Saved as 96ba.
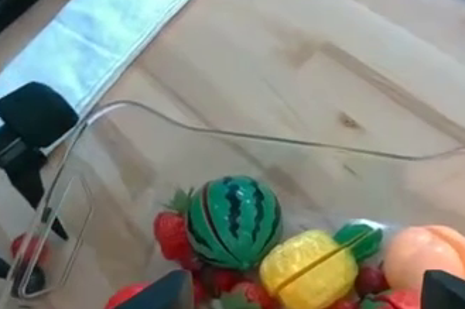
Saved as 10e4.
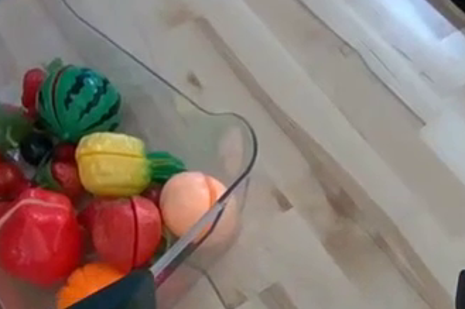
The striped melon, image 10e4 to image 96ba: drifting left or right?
right
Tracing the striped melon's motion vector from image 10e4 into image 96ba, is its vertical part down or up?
down
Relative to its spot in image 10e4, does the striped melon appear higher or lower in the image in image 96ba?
lower
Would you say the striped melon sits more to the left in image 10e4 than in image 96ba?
yes
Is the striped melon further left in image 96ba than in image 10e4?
no
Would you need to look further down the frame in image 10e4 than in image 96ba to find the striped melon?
no
